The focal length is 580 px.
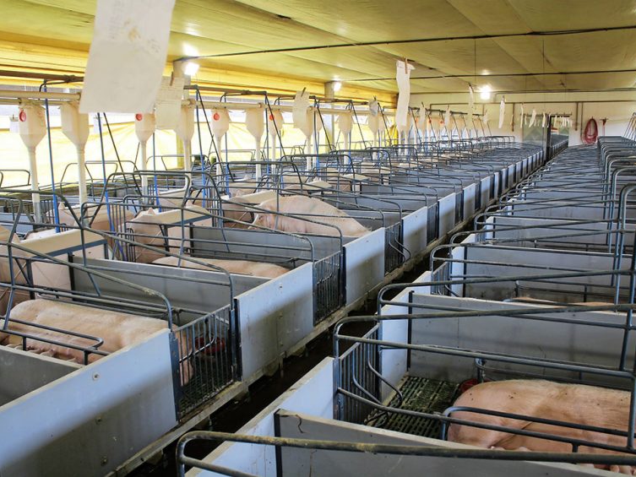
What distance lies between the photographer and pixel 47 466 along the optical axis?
271 centimetres

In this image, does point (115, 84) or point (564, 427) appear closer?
point (115, 84)

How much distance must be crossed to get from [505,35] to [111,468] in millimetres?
8384

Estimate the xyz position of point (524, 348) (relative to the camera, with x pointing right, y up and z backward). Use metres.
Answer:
(1.34, -0.72, -3.81)

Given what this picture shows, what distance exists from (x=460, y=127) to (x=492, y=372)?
1959cm

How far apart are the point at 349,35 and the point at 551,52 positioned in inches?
194

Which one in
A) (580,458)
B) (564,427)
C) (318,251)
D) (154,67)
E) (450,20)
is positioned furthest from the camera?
(450,20)

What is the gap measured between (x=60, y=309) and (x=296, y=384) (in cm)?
240

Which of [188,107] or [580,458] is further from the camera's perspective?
[188,107]

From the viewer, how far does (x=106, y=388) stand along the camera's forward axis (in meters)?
2.98

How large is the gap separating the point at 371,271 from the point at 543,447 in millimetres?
3488

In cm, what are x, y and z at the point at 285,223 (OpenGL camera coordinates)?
(-40, 19, -727)

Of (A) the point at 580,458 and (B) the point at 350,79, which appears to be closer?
(A) the point at 580,458

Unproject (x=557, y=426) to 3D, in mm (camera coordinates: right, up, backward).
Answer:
(1199, -942, -2926)

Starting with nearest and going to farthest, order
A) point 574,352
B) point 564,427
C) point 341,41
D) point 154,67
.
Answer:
point 154,67, point 564,427, point 574,352, point 341,41

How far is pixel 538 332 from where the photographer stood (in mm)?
3758

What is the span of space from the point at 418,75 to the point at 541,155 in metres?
7.11

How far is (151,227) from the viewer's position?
21.6 ft

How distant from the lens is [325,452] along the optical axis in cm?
243

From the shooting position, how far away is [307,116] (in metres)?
10.9

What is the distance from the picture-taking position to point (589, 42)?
10.1m

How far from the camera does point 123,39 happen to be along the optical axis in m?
1.59

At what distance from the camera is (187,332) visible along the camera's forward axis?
152 inches
